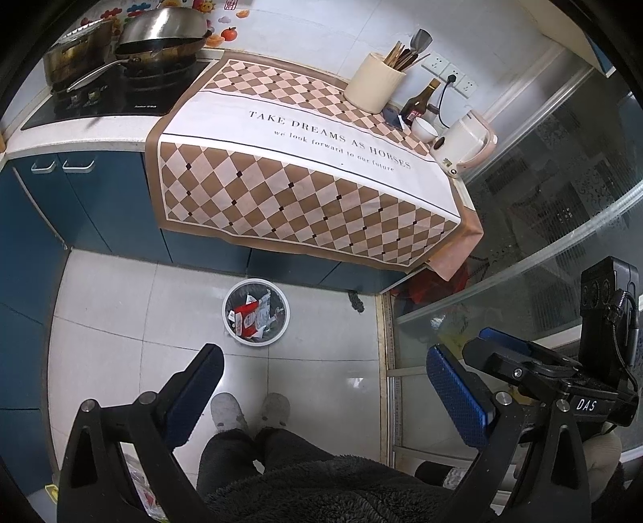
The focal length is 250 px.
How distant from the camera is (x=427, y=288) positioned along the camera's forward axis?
3.846 feet

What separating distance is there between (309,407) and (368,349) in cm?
43.6

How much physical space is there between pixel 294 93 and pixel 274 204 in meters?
0.396

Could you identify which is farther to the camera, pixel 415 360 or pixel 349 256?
pixel 415 360

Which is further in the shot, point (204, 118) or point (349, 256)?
point (349, 256)

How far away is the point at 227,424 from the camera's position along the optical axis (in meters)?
0.794

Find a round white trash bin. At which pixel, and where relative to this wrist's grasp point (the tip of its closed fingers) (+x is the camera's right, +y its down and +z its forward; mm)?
(230, 322), offset (-341, 142, 712)

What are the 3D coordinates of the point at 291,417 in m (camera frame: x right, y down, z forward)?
(-0.148, 0.648, 0.969)

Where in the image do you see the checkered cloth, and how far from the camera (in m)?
(305,177), 0.513 m

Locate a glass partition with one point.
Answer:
(542, 200)

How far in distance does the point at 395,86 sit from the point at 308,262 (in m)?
0.734

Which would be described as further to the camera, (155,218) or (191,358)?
(191,358)

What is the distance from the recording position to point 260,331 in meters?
0.916

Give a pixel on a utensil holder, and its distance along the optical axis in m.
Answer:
(373, 82), 0.626 m

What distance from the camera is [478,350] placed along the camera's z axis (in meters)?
0.120

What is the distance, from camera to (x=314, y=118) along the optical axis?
588mm

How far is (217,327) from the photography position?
1014 millimetres

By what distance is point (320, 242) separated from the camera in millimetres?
729

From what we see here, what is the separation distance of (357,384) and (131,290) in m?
1.200

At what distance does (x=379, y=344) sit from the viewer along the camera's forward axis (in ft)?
4.237

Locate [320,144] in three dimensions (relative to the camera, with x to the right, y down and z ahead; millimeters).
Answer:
(-8, -310, 541)
